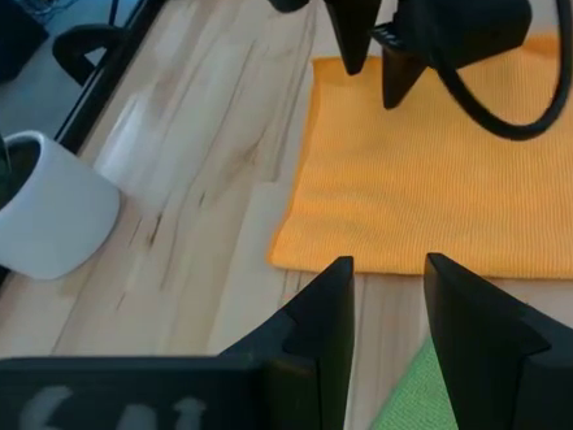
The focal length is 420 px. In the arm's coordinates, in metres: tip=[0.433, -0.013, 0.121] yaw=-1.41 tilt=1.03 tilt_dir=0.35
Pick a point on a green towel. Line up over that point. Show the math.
Green towel: at (417, 405)
Where the gripper would land: (447, 388)
Gap right in the image ≈ -0.015 m
Gap up in the image ≈ -0.007 m
Image right, in the arm's axes = (cos(yaw), sin(yaw)) = (cos(-1.41), sin(-1.41)) = (0.160, -0.987)
Image up, in the arm's axes = (-sin(yaw), cos(yaw)) = (0.987, 0.160)
Move = gap right * image right + gap up * image up = -0.015 * (0.160, -0.987) + (-0.007) * (0.987, 0.160) = (-0.009, 0.014) m
Target = tip + move = (0.433, -0.013) + (-0.009, 0.014) = (0.424, 0.001) m
Length of the move = sqrt((-0.009)^2 + 0.014^2) = 0.017 m
Lined up before the move (within 0.02 m)? 0.017 < 0.02, so yes
